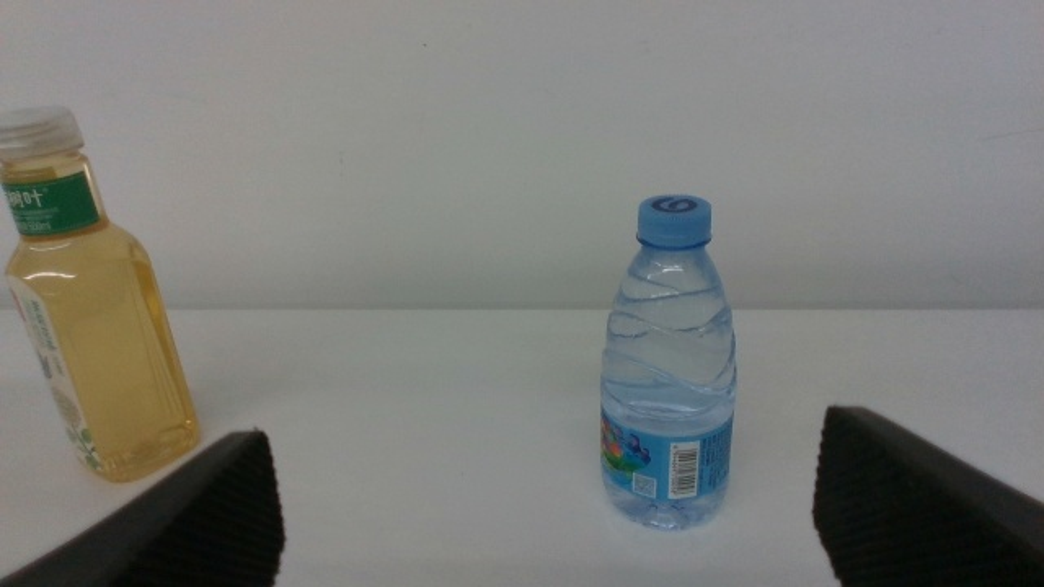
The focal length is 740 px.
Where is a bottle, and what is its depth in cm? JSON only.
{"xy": [669, 357], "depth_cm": 33.4}
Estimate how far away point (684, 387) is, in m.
0.336
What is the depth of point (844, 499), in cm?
11.0
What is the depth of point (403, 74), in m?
0.592
